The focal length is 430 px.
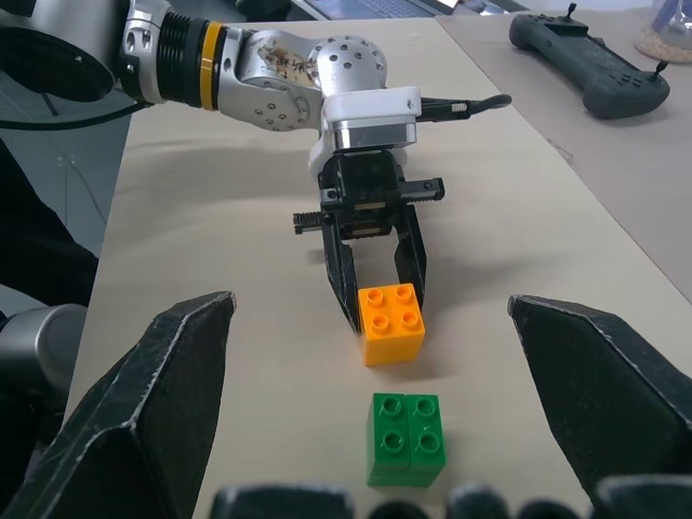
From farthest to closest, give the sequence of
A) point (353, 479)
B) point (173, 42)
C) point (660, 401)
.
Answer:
point (173, 42) → point (353, 479) → point (660, 401)

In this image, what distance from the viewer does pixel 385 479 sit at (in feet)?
0.64

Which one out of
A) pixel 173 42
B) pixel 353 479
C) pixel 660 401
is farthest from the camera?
pixel 173 42

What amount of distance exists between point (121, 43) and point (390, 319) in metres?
0.24

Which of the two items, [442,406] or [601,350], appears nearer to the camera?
[601,350]

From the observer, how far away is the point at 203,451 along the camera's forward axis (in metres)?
0.08

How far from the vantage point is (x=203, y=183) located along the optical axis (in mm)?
339

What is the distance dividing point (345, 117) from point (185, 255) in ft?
0.48

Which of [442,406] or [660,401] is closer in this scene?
[660,401]

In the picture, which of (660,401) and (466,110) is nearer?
(660,401)

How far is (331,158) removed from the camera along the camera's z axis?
0.26 metres

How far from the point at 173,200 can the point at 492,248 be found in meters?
0.24

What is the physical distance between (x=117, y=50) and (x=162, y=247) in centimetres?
12.8

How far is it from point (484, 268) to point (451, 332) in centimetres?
5.9

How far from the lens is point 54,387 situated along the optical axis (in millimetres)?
352

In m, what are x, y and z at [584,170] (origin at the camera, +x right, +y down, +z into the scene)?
(0.212, -0.079, 0.376)

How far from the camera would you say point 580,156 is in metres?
0.39

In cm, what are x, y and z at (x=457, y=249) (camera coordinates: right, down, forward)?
(8.0, -0.7, 30.0)

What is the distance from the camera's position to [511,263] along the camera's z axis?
11.58 inches

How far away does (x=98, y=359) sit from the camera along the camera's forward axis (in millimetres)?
237

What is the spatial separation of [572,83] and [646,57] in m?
0.17

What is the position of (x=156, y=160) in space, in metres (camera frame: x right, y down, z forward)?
(-0.157, -0.083, 0.355)

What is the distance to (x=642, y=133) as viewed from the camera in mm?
423
